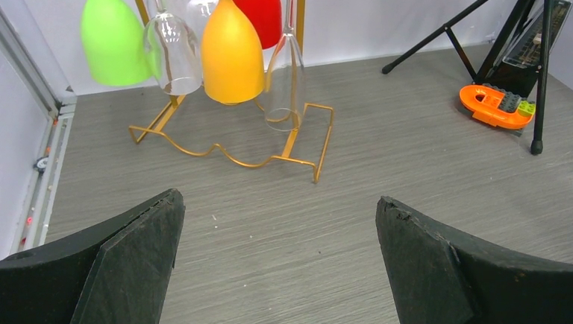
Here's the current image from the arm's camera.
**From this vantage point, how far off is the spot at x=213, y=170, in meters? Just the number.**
0.564

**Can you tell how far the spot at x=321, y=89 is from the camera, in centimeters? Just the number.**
73.2

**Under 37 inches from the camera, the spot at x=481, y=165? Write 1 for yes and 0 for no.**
1

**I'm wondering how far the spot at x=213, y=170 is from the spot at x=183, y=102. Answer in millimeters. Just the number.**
210

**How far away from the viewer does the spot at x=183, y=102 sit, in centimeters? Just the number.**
68.6

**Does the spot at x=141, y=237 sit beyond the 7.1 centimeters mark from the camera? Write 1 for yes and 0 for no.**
1

